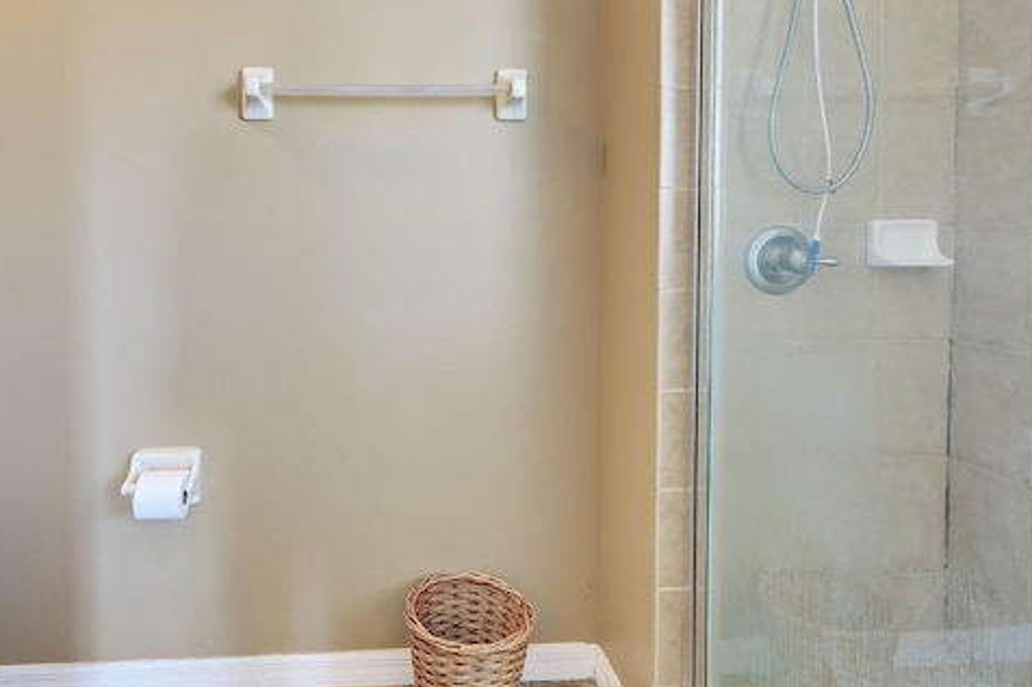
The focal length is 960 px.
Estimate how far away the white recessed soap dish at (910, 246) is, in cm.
159.8
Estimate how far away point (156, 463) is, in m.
2.06
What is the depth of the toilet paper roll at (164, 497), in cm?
193.0
